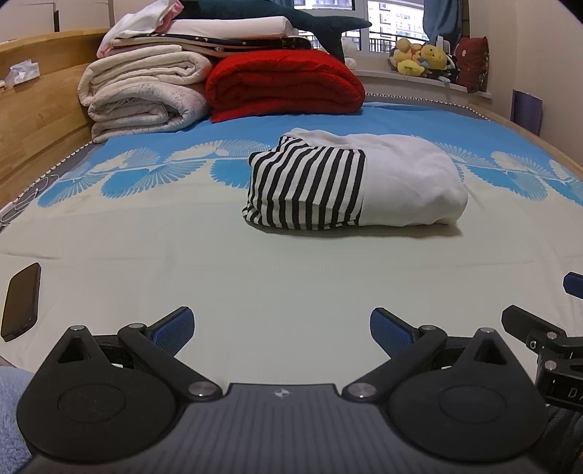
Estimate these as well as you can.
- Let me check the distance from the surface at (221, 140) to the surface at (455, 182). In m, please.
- roughly 0.640 meters
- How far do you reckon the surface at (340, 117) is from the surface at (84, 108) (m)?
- roughly 1.174 meters
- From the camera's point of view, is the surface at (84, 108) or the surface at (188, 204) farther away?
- the surface at (84, 108)
